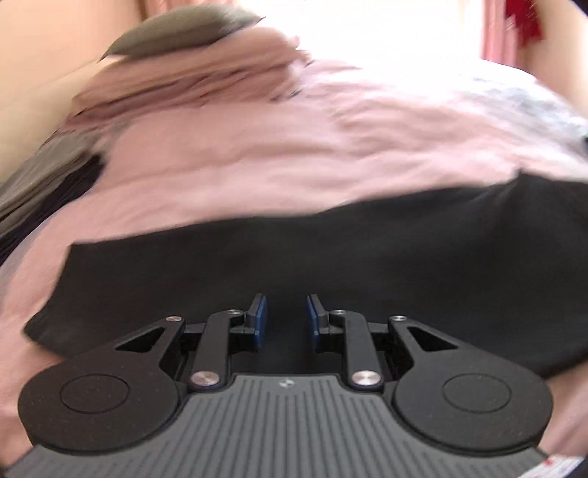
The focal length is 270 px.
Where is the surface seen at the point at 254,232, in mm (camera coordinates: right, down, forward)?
(-27, -4, 232)

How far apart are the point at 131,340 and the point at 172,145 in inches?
18.80

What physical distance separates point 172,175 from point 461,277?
1.341ft

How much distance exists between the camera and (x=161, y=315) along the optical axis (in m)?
0.19

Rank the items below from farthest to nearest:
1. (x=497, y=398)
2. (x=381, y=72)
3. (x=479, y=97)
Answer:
1. (x=381, y=72)
2. (x=479, y=97)
3. (x=497, y=398)

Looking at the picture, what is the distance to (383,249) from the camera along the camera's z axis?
203mm

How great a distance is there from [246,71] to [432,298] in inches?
25.34

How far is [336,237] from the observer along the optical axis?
0.715ft

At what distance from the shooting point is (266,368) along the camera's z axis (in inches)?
5.86

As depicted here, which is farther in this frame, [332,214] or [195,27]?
[195,27]

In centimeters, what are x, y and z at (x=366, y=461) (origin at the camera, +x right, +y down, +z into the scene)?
(1.5, 4.1, 3.6)

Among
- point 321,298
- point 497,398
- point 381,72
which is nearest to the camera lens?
point 497,398

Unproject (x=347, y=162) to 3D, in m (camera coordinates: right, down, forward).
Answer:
(0.084, -0.105, 0.371)

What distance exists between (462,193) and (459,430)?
10.10 inches

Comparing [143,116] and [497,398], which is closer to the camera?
[497,398]

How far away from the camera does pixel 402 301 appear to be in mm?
170

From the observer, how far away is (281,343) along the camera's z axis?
16.2 cm

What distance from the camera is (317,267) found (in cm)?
20.0

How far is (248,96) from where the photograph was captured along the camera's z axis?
594mm

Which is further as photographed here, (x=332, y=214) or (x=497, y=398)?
(x=332, y=214)

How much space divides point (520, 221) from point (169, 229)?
1.148 feet

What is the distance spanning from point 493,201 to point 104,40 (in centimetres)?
191.5

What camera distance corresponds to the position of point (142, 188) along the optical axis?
38.4 cm
